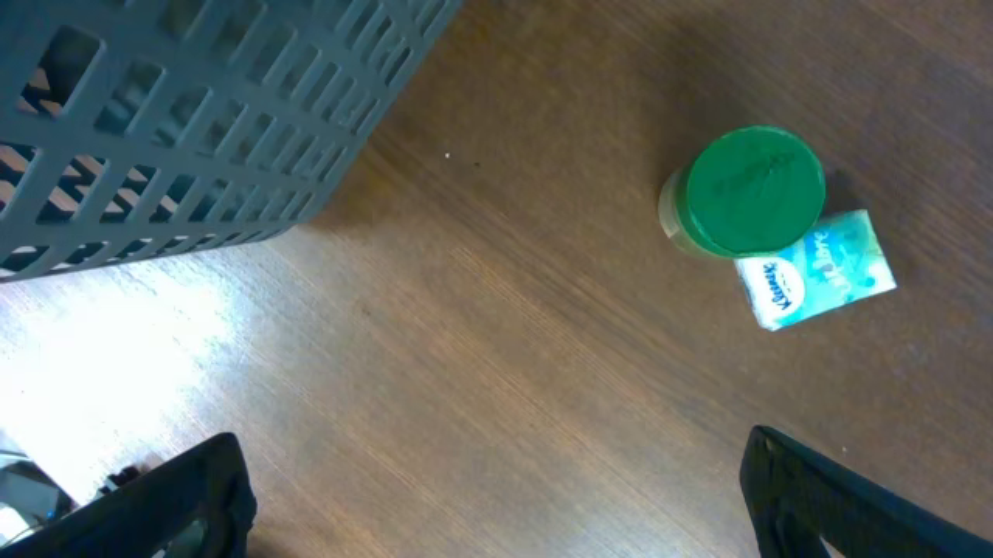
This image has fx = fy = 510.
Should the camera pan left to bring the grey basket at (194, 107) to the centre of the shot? Yes.
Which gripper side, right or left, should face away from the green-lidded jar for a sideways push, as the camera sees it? Left.
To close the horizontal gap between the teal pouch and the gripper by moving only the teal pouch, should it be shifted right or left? Left.
